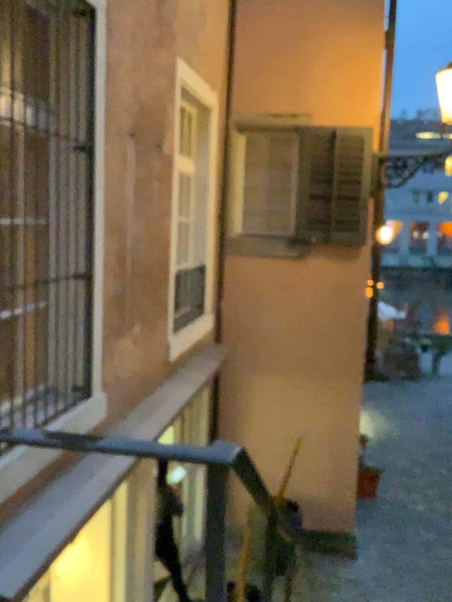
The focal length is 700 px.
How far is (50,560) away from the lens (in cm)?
281

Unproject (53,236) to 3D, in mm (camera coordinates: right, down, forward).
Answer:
(-843, -319, 3405)

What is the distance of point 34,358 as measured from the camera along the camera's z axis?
327cm

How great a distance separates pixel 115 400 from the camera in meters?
4.47

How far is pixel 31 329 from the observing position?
3.22 metres

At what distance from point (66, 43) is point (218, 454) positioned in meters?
2.85

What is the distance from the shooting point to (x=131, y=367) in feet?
15.5

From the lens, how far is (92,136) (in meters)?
3.81

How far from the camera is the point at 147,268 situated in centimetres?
495

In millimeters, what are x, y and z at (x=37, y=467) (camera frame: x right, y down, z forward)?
(-909, 806, 3363)

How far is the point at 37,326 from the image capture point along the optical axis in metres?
3.27

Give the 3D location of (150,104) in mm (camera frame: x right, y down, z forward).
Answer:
(-523, -1367, 4820)

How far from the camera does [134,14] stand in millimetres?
4342
